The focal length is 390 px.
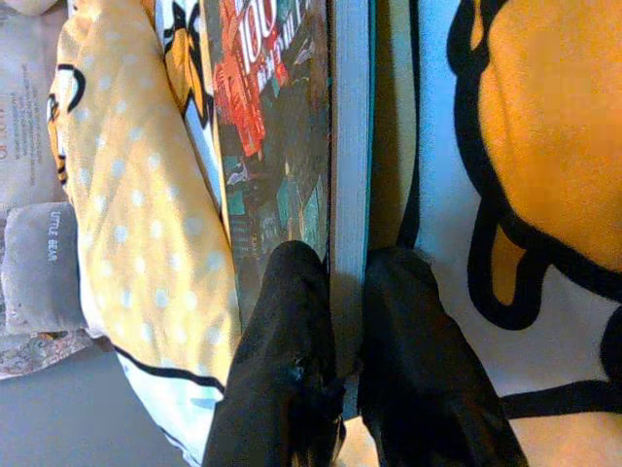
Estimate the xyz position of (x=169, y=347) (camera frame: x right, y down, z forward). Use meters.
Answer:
(-0.089, 0.074, 0.249)

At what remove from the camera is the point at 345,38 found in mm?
78

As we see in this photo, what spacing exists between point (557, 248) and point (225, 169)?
159mm

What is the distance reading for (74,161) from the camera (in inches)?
11.14

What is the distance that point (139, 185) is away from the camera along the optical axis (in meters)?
0.260

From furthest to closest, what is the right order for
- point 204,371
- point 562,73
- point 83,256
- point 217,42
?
point 83,256 → point 204,371 → point 217,42 → point 562,73

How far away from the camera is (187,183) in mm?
256

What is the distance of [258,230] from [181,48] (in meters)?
0.181

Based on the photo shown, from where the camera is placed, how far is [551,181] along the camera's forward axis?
0.264 feet

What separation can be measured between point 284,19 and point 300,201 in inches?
2.01

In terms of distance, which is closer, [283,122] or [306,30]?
[306,30]

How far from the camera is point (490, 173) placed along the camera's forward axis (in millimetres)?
90

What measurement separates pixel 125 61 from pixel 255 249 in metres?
0.207

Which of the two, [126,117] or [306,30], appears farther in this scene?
[126,117]

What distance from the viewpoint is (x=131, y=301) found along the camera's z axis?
0.263m

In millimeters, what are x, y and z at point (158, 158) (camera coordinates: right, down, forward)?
(-101, -48, 261)

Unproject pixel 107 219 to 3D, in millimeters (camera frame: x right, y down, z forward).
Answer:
(-139, -8, 269)

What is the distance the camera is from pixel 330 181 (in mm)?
83

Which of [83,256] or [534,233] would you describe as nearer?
[534,233]

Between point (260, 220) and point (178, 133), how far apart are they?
14.3 cm

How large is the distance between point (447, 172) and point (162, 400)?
0.246m

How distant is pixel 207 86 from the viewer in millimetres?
240

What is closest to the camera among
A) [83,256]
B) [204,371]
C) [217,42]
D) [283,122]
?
[283,122]
